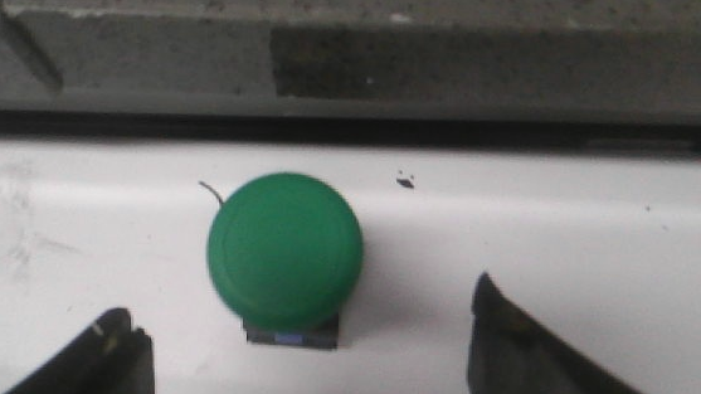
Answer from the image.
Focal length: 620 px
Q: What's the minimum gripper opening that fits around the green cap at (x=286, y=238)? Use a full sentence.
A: The estimated width of the green cap at (x=286, y=238) is 3.7 centimetres.
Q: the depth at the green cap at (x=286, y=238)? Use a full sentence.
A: The z-distance from the camera to the green cap at (x=286, y=238) is 15.1 centimetres.
